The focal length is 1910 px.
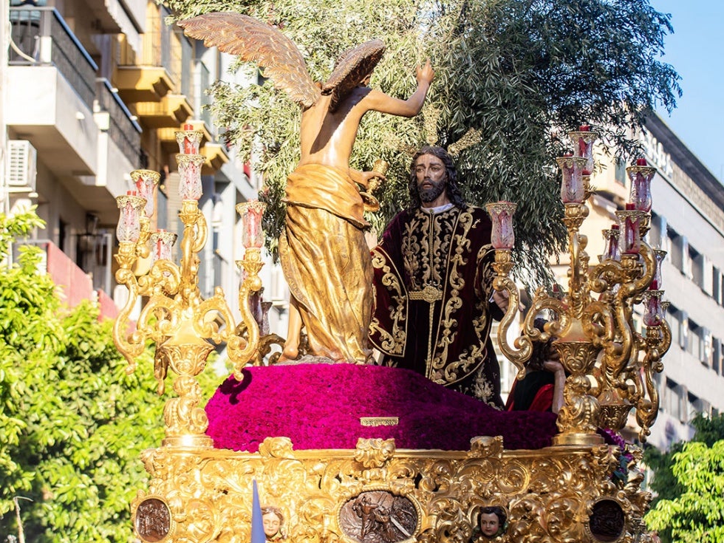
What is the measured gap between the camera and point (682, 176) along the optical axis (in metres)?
60.5

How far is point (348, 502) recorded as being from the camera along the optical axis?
10.3m

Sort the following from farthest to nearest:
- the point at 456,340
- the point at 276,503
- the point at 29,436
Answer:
the point at 29,436, the point at 456,340, the point at 276,503

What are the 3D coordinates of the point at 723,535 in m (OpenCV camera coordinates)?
(5.39, 3.93, 28.41)

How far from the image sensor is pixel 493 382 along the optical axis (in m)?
12.4

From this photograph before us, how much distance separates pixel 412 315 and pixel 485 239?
0.69 meters

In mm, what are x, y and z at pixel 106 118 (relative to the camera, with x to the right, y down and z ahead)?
(-3643, -2177, 27200)

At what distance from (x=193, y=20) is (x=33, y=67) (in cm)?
1262

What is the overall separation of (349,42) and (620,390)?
9.80 metres

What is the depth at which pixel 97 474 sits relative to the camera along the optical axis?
2143cm

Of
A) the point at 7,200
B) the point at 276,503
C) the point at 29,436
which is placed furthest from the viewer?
the point at 7,200

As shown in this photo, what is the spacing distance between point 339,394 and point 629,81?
11684mm

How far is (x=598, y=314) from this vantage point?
11.0 metres

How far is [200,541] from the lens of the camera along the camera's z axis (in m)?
10.5

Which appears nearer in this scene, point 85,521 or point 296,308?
point 296,308

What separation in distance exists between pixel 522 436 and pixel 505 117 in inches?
388

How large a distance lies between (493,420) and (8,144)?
14.2 metres

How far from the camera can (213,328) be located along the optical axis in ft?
35.9

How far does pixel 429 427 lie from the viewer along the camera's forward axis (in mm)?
10560

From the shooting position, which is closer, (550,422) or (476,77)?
(550,422)

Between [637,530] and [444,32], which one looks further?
[444,32]

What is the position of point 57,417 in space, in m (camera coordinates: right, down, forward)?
(-3.19, 1.53, 20.07)

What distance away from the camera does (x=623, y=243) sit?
1178 centimetres
